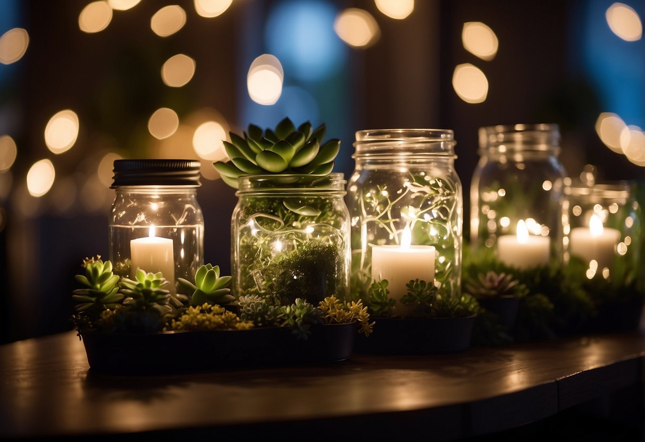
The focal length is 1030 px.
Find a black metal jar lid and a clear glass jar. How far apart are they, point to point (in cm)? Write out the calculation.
Black metal jar lid: at (156, 172), depth ~ 84.3 cm
Clear glass jar: at (405, 212), depth ~ 89.4 cm
Offset in the image plane ~ 21.0 cm
Depth offset = 89.4 - 84.3 = 5.1 cm
Total distance = sqrt(offset in the image plane**2 + depth offset**2) = sqrt(21.0**2 + 5.1**2) = 21.6 cm
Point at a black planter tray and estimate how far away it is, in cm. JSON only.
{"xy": [215, 348], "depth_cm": 78.7}
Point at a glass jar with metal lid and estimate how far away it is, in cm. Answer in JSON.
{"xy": [157, 218], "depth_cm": 86.6}
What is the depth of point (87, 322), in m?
0.797
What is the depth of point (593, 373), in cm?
80.7
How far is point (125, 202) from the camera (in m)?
0.870
